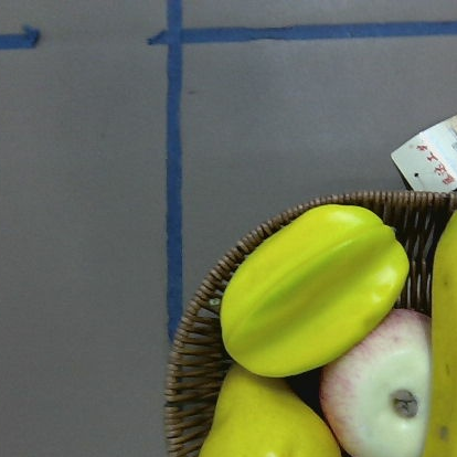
Measured side to side, is the starfruit @ (321, 280) larger than 0.03 m? Return a boolean.

true

The starfruit @ (321, 280): how long, in m?

0.103 m

distance from camera to the pink-white apple @ (375, 389), in m?

0.239 m

